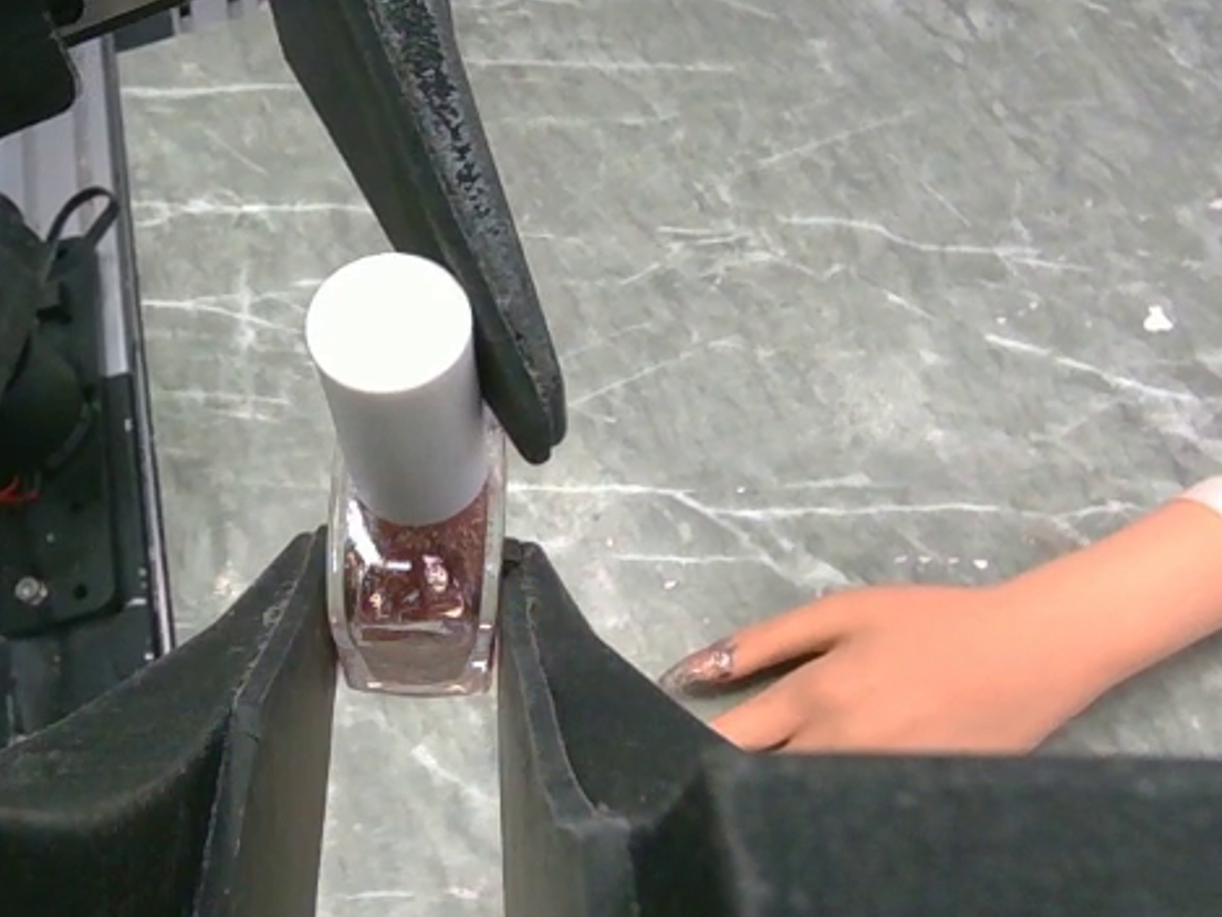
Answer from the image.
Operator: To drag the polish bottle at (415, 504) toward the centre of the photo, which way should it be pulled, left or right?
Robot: right
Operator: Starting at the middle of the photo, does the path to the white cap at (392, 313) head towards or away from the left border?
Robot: towards
